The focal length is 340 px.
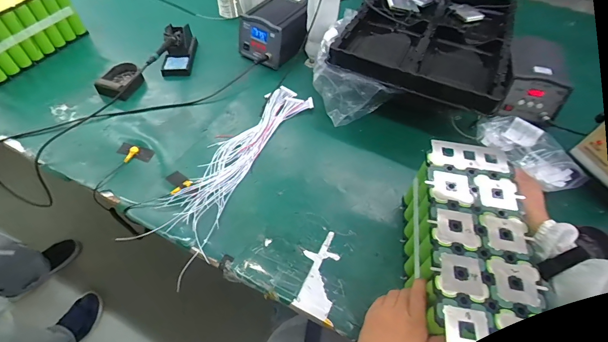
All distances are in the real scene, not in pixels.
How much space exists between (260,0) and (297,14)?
0.104m

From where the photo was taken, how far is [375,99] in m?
0.758

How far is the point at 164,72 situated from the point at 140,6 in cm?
37.4

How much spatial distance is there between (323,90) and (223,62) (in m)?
0.309

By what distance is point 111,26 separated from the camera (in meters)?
1.018

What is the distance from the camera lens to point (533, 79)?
2.549ft

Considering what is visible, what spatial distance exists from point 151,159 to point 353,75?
0.446m

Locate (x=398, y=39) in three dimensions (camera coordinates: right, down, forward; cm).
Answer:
(22.1, -30.7, 79.1)

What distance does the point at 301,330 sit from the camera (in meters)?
0.667

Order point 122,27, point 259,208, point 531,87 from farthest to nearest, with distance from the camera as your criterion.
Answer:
point 122,27, point 531,87, point 259,208

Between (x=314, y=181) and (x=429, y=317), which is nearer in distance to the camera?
(x=429, y=317)

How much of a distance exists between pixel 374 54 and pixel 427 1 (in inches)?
10.79

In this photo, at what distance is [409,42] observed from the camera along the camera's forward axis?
794 mm

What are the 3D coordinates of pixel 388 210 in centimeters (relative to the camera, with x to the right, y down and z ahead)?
(16.0, 7.4, 64.4)

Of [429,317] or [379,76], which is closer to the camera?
[429,317]

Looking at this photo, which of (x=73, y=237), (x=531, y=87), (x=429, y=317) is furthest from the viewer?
(x=73, y=237)

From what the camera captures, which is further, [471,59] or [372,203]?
[471,59]

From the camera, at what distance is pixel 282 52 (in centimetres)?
83.8

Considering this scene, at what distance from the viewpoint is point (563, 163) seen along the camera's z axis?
2.251 ft

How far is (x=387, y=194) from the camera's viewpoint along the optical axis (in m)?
0.665

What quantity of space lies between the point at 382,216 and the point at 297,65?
1.426 ft

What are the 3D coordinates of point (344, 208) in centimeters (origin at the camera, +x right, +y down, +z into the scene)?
(7.6, 7.1, 64.3)

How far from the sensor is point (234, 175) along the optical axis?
2.176 ft
